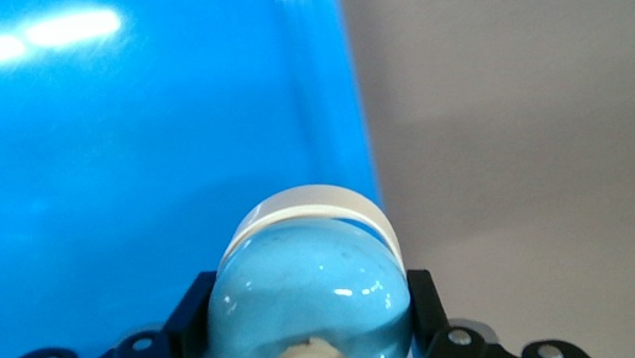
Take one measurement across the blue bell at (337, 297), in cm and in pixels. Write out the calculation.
Physical size: about 5.3 cm
Edge pixels: (210, 297), (409, 297)
Apparent size = 409 - 210 = 199 px
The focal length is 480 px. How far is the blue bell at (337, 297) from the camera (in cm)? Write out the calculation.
Distance = focal length * physical size / apparent size = 480 * 5.3 / 199 = 12.8 cm
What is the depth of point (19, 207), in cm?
23.6
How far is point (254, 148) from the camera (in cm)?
23.2
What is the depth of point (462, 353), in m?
0.106
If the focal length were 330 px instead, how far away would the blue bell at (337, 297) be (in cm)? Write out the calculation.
Distance = focal length * physical size / apparent size = 330 * 5.3 / 199 = 8.8 cm
